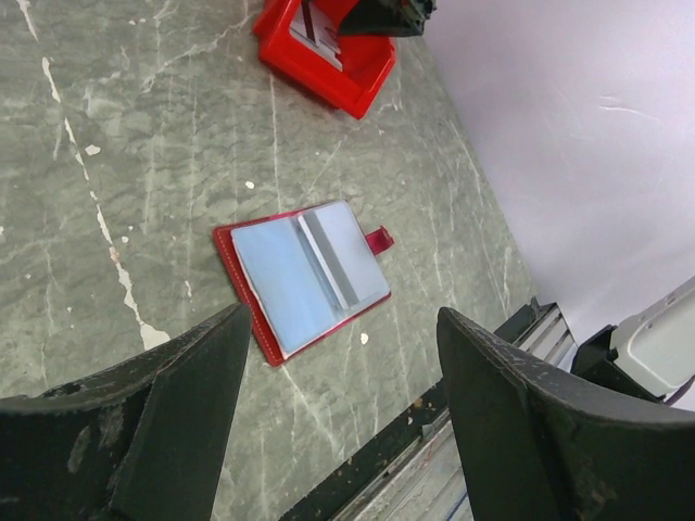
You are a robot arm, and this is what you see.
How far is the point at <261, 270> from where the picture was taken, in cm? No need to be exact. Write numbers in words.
thirty centimetres

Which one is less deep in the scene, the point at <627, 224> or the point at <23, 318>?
the point at <23, 318>

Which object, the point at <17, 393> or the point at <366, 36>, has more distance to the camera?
the point at <366, 36>

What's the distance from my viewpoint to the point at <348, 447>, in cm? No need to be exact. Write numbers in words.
thirty-two centimetres

